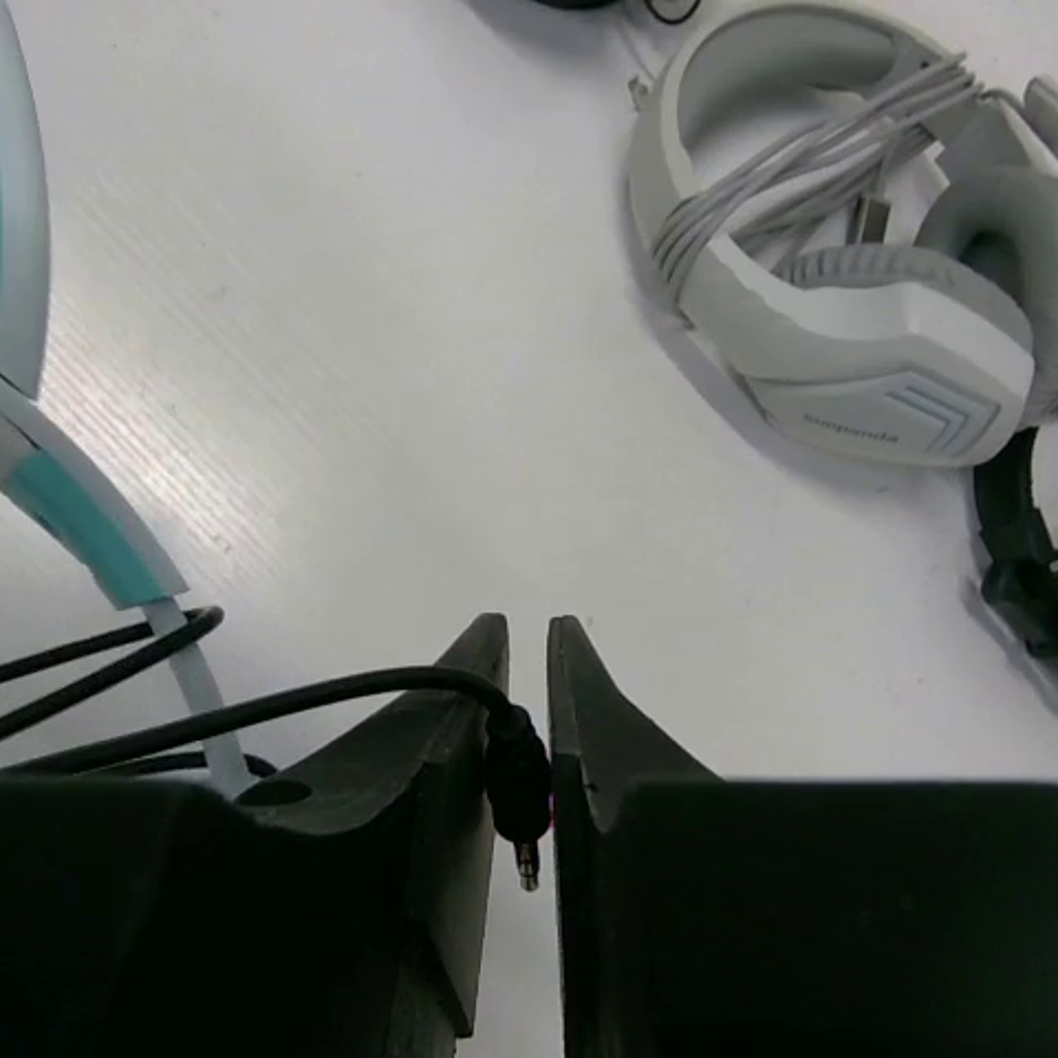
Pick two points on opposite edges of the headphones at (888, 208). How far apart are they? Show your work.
Actual size ≈ 17.6 cm
Endpoints: (802, 440), (947, 54)
Apparent size = √((947 - 802)² + (440 - 54)²) = 412 px
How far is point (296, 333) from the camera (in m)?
0.319
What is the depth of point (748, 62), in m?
0.373
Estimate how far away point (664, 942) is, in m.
0.030
